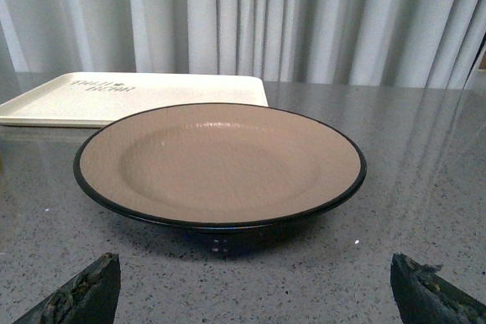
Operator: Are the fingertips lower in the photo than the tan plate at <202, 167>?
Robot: yes
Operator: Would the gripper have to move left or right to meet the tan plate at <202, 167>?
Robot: left
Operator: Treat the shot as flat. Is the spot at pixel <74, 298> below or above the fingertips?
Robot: below
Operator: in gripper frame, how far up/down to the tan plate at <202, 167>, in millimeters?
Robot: 64 millimeters down
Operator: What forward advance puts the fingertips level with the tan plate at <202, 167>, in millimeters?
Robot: 194 millimeters
